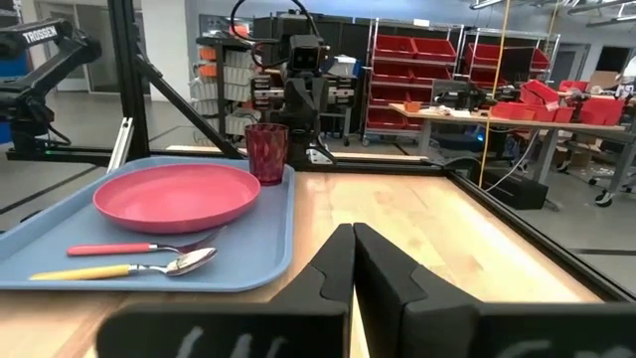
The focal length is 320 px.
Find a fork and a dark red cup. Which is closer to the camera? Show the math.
Fork: pixel (133, 248), depth ≈ 39.5 cm
Dark red cup: pixel (265, 134), depth ≈ 60.0 cm
Comparison: 39.5 < 60.0
Answer: fork
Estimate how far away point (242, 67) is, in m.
2.623
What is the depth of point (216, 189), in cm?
58.6
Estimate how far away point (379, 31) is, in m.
4.298
